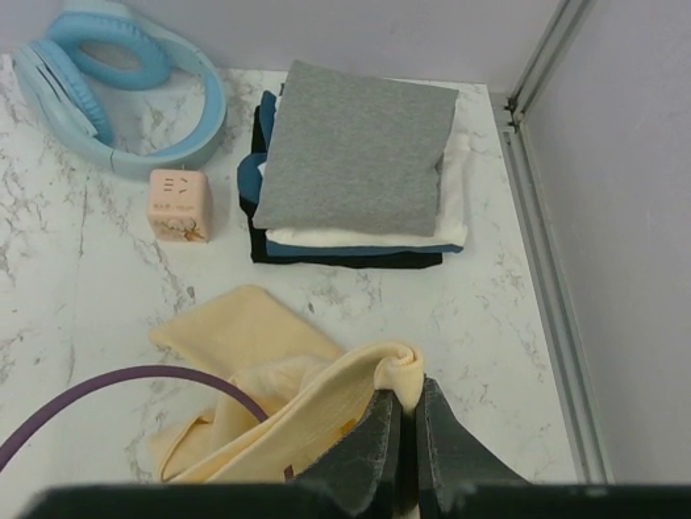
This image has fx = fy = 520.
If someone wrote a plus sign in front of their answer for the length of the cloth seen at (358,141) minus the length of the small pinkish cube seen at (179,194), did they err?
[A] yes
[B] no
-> B
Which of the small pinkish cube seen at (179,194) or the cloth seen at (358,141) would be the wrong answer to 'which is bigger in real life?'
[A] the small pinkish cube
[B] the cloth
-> A
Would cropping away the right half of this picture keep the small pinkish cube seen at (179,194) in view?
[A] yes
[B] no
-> A
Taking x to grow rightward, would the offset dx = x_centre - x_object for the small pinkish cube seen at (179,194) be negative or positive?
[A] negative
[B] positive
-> B
